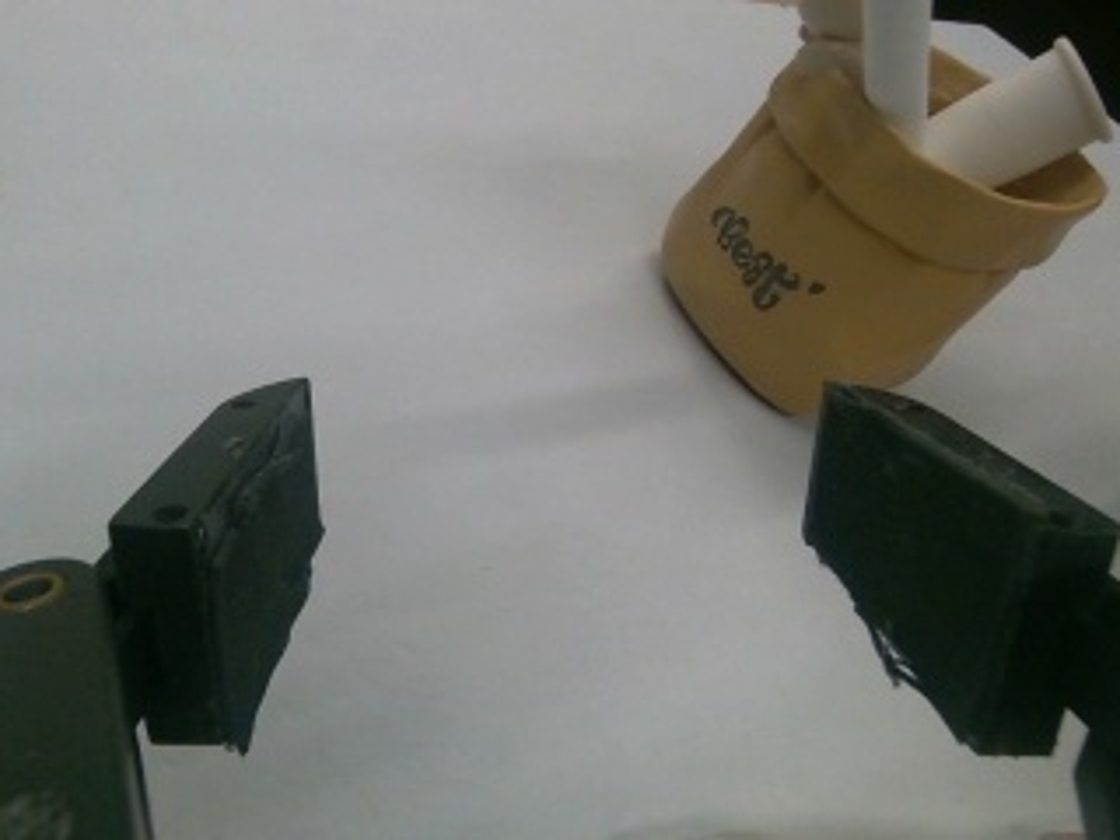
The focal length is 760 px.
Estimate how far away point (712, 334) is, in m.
0.216
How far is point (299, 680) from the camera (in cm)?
13.5
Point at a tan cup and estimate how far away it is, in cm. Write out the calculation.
Pixel: (838, 253)
Edge pixels: (753, 119), (965, 318)
Size in the image = √((965 - 753)² + (318 - 119)²) = 291 px
Actual size ≈ 7.2 cm
Depth = focal length · actual size / size in the image = 760 · 7.2 / 291 = 18.8 cm
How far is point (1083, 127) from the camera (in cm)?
17.1
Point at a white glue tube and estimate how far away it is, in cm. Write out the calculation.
Pixel: (887, 43)
Edge pixels: (866, 75), (929, 75)
Size in the image = 929 - 866 = 63 px
Actual size ≈ 1.3 cm
Depth = focal length · actual size / size in the image = 760 · 1.3 / 63 = 15.7 cm
